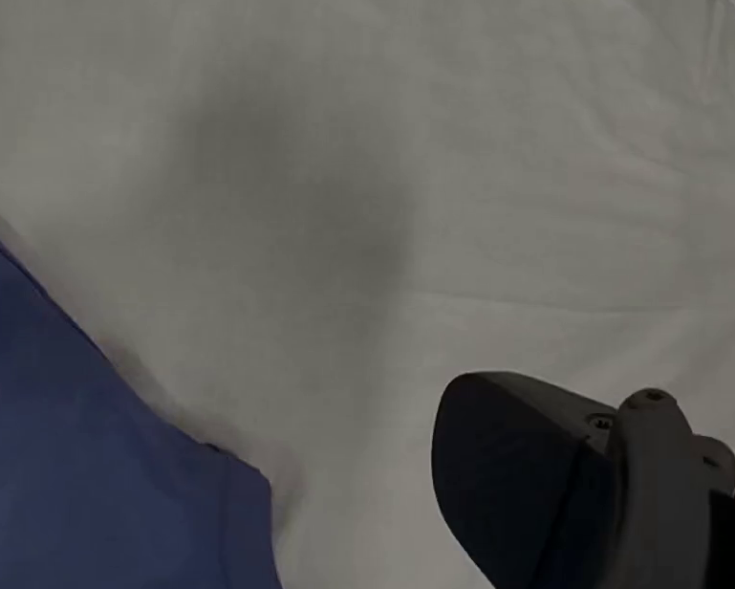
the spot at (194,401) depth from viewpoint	0.194m
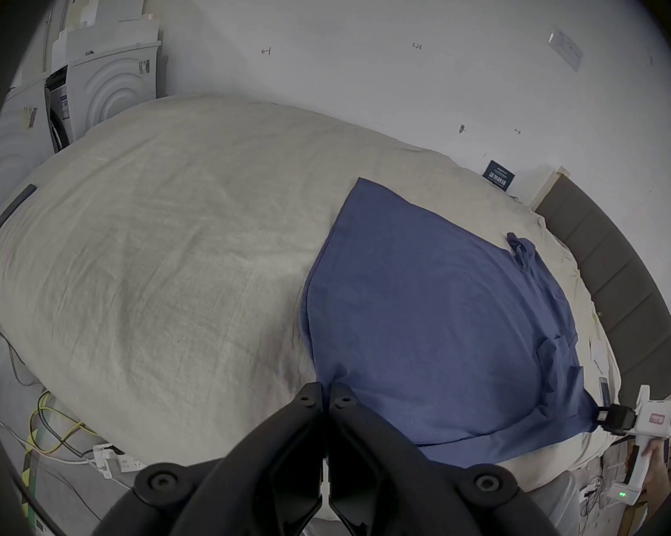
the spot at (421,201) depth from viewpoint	0.516m
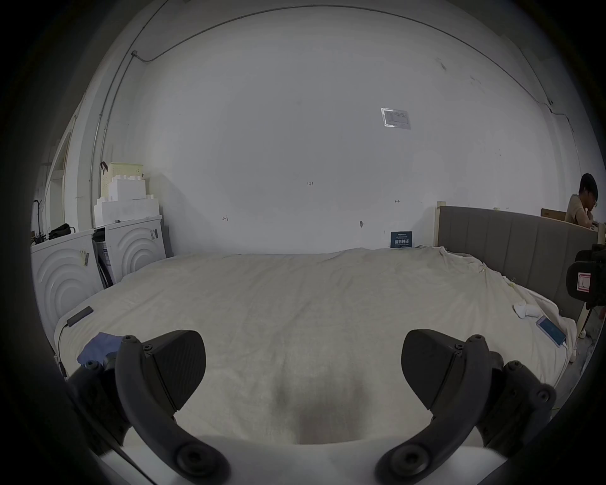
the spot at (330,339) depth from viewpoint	0.386m
